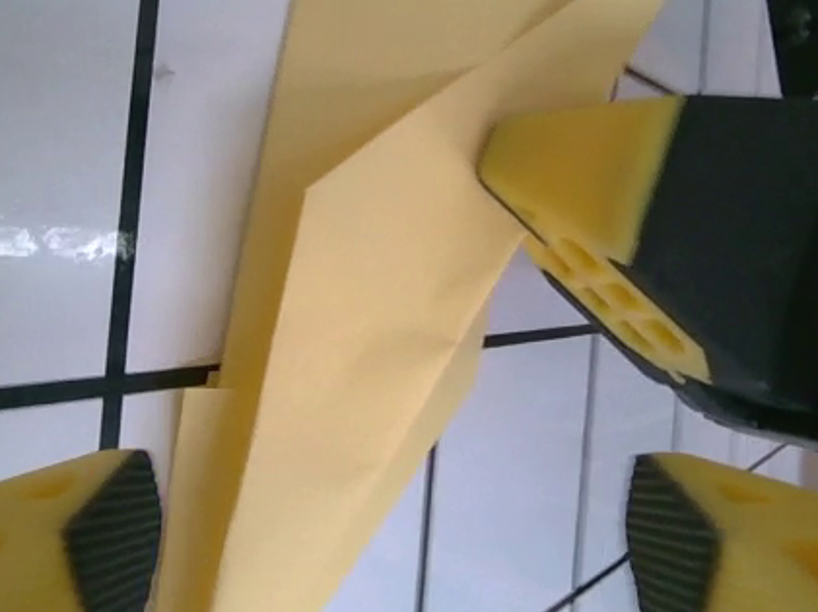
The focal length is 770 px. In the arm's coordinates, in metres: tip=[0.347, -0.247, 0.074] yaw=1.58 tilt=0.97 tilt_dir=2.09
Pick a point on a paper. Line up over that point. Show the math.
Paper: at (377, 249)
Spot straight below the gripper: (100, 392)
Gap right in the picture: about 0.056 m
Gap up in the picture: about 0.021 m
Picture right, in the arm's axes = (cos(yaw), sin(yaw)) = (cos(1.58), sin(1.58)) = (-0.009, 1.000)
Picture up, in the arm's axes = (-sin(yaw), cos(yaw)) = (-1.000, -0.009)
Move = gap right * picture right + gap up * picture up = 0.056 * (-0.009, 1.000) + 0.021 * (-1.000, -0.009) = (-0.022, 0.056) m
Target = tip + move = (0.347, -0.247) + (-0.022, 0.056) = (0.325, -0.191) m
Distance to move = sqrt((-0.022)^2 + 0.056^2) = 0.060 m
Lined up before moving (within 0.02 m)? 0.060 >= 0.02, so no
